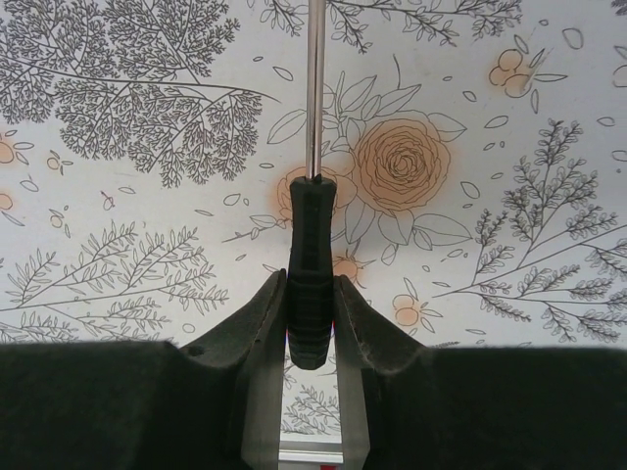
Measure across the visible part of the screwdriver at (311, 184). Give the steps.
Physical size ≈ 1.5 cm
Endpoints: (291, 184), (335, 185)
Size in the image = √((335 − 291)² + (185 − 184)²) = 44 px
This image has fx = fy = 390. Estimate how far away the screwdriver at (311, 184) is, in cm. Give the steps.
Distance from the camera = focal length × physical size ÷ size in the image = 390 × 1.5 ÷ 44 = 13.3 cm
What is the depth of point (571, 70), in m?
0.140
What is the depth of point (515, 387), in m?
0.031
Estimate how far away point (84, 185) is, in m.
0.176
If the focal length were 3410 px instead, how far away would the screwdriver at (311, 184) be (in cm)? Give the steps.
Distance from the camera = focal length × physical size ÷ size in the image = 3410 × 1.5 ÷ 44 = 116.2 cm
